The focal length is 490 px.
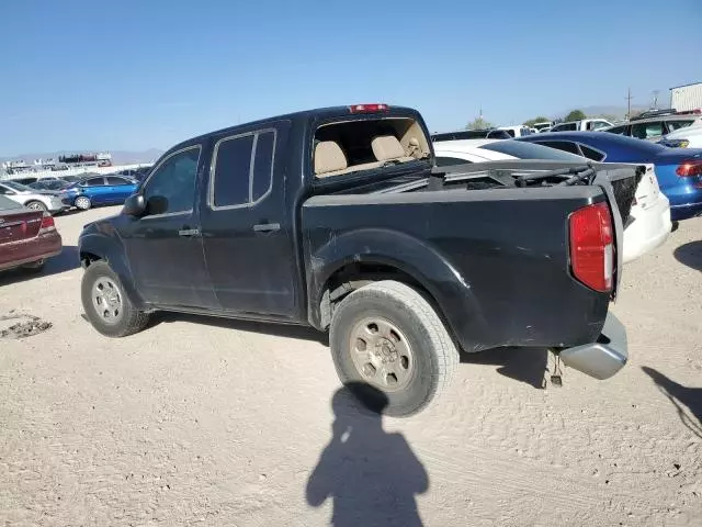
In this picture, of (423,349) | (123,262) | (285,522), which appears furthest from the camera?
(123,262)

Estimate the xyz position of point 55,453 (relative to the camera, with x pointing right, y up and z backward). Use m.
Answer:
(-1.90, -1.22, -3.15)

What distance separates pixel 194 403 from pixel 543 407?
8.11ft

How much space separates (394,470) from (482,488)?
0.48 m

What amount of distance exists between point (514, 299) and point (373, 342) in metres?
0.99

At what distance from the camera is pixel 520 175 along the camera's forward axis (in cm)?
424

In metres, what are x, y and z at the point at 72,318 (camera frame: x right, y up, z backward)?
(-3.44, -0.68, -6.07)

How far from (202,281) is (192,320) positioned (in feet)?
5.14

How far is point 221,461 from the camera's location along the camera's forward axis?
2.93m

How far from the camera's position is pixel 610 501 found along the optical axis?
2.38 m

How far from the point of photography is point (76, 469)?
2969 mm

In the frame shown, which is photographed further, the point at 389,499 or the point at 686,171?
the point at 686,171

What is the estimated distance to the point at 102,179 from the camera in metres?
21.9

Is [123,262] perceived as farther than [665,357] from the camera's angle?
Yes

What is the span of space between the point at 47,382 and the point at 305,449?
268 cm

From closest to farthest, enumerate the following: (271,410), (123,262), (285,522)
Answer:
(285,522), (271,410), (123,262)

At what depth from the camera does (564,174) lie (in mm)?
3654

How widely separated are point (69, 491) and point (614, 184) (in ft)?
12.5

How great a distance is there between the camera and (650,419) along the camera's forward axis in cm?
296

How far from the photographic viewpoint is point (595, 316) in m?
2.48

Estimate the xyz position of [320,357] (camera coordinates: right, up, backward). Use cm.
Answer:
(-26, -80, -419)

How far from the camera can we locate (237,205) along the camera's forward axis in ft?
12.3

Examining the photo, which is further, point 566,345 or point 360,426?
point 360,426
